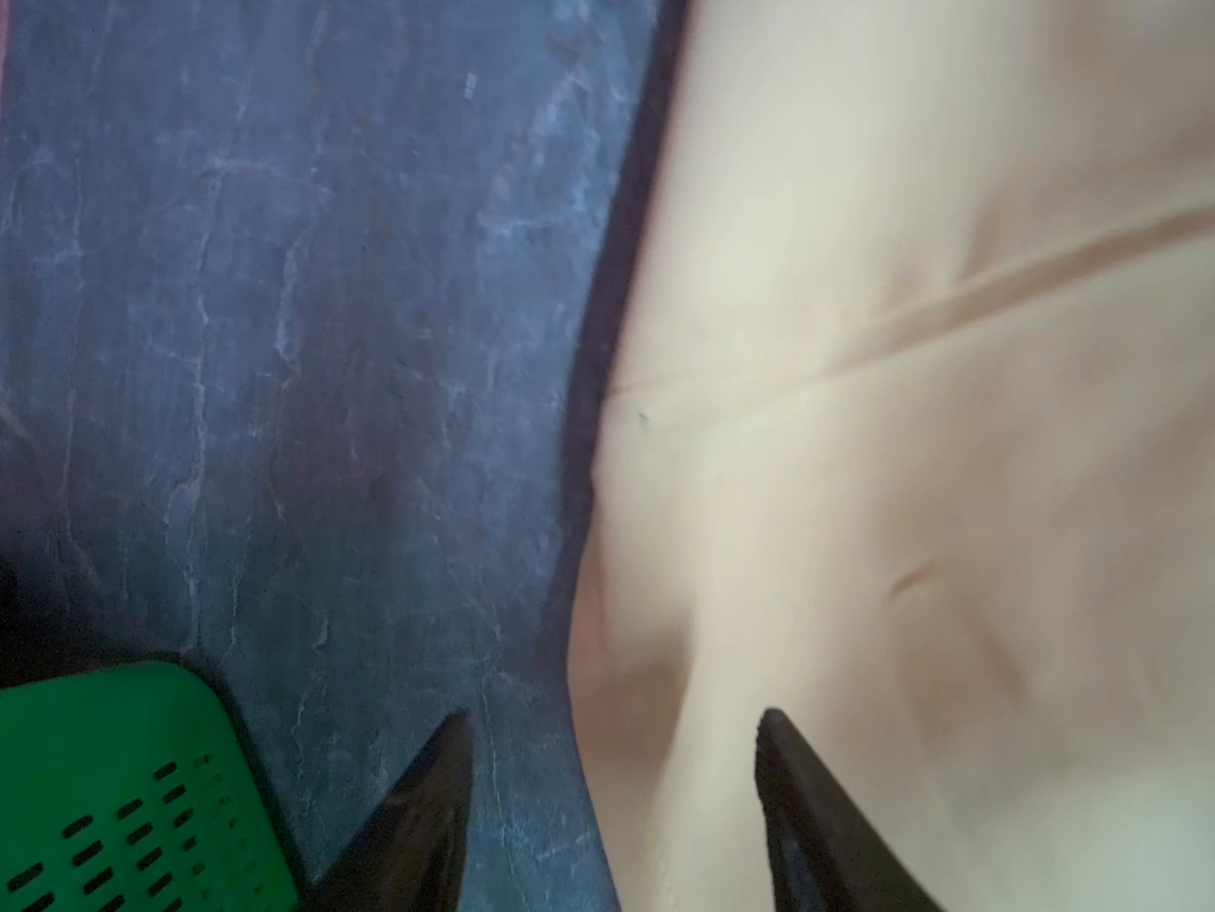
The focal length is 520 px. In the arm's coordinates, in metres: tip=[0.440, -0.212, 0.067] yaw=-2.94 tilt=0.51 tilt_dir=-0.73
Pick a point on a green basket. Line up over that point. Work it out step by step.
Green basket: pixel (63, 793)
Spot straight below the gripper: (671, 629)
Error right in the picture ≈ -0.153 m
Error up in the picture ≈ -0.040 m
Picture right, in the arm's axes = (cos(yaw), sin(yaw)) = (cos(-2.94), sin(-2.94)) = (-0.980, -0.200)
Picture up, in the arm's axes = (-sin(yaw), cos(yaw)) = (0.200, -0.980)
Move = error right × picture right + error up × picture up = -0.153 × (-0.980, -0.200) + (-0.040) × (0.200, -0.980) = (0.142, 0.070) m
Target = tip + move = (0.440, -0.212) + (0.142, 0.070) = (0.582, -0.142) m
Length of the move = √(0.142² + 0.070²) = 0.158 m
Lined up to begin with (within 0.02 m)? 0.158 ≥ 0.02, so no
